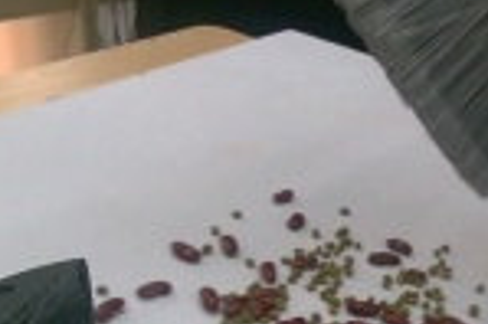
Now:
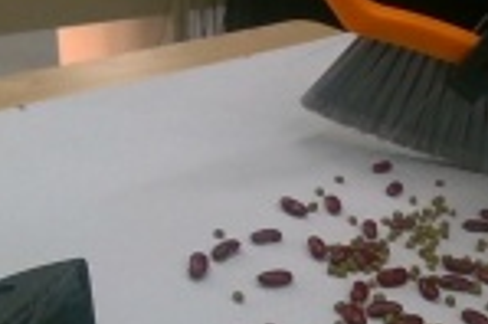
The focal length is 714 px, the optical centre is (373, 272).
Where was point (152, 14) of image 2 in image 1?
[59, 10]
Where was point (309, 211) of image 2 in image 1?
[202, 255]
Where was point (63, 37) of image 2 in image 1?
out of view
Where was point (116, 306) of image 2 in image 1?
out of view
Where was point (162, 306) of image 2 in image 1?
out of view
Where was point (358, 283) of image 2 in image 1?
out of view
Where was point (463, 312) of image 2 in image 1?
out of view
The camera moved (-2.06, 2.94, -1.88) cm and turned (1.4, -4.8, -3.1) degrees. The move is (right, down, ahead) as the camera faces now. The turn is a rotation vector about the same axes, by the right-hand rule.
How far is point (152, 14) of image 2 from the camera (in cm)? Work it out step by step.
Match in image 1: (59, 10)
Lens distortion: small
With the camera's turn undone = (59, 10) rotated by (-1.4, 4.8, 3.1) degrees = (144, 23)
Parallax in y = 23 - 14 = 9 px, too small to triangulate
Depth by eye ≈ 180.5 cm
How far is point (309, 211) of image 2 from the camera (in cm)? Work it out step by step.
Match in image 1: (202, 255)
Lens distortion: small
With the camera's turn undone = (202, 255) rotated by (-1.4, 4.8, 3.1) degrees = (265, 265)
Parallax in y = 265 - 211 = 54 px
Pixels from centre = 265 - 272 = -7 px
Depth = (focal length * move down - pixels from centre * move ahead) / parallax = (714 * 2.94 - (-7) * (-1.88)) / 54 = (2099.16 - 13.16) / 54 = 2086 / 54 = 38.6 cm
